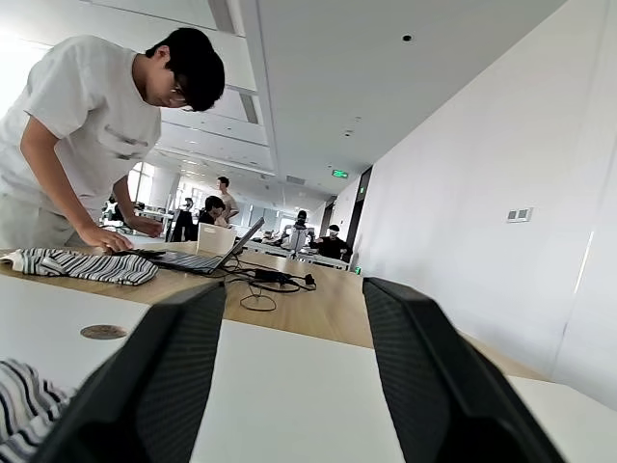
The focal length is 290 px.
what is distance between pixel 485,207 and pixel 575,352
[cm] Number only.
82.0

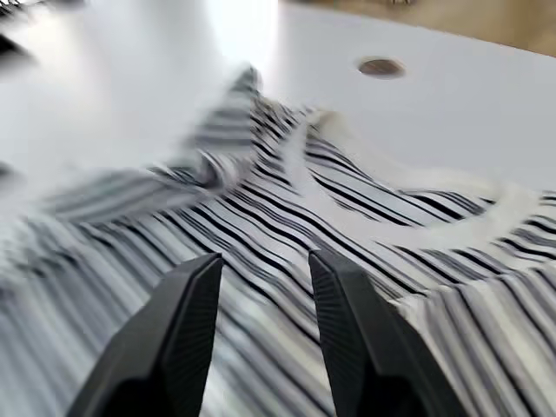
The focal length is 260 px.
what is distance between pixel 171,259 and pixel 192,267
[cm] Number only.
8.7

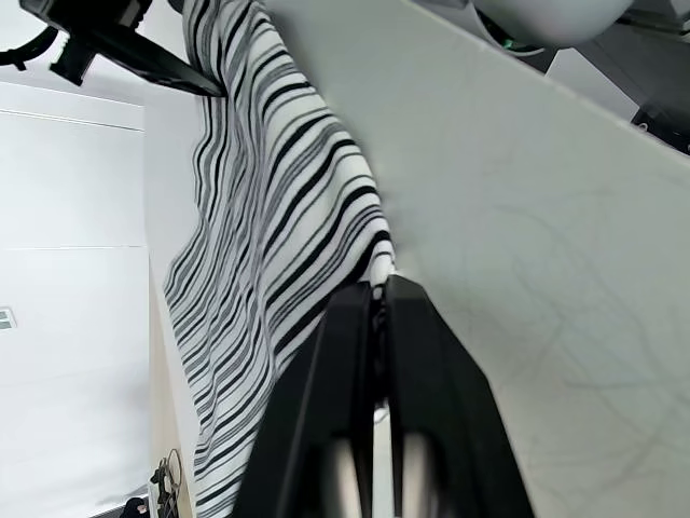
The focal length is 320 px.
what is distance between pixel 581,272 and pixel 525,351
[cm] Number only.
2.2

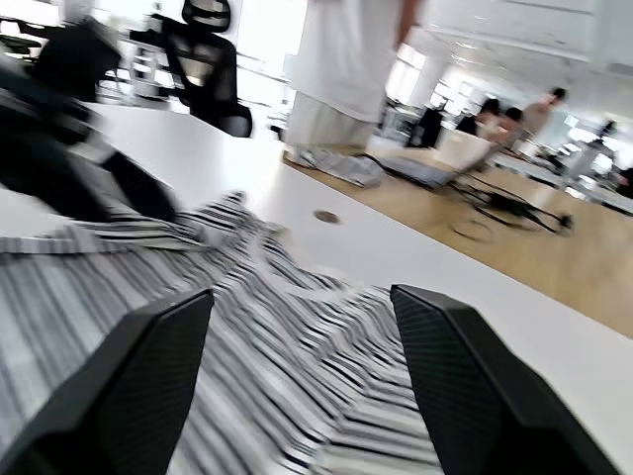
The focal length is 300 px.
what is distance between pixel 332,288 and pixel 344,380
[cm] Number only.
9.7

